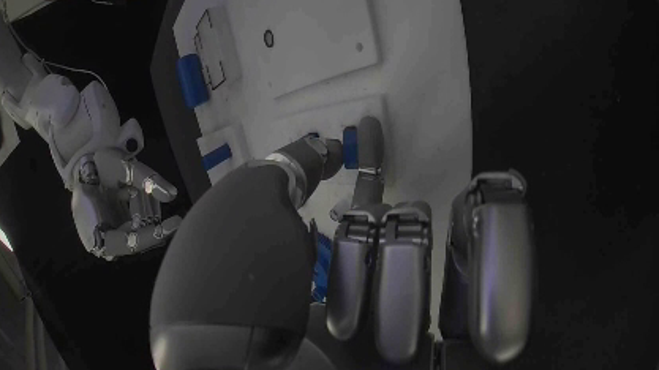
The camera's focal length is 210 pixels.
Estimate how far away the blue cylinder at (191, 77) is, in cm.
25.2
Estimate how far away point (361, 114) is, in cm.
13.6
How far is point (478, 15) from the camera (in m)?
0.083
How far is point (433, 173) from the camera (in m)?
0.128
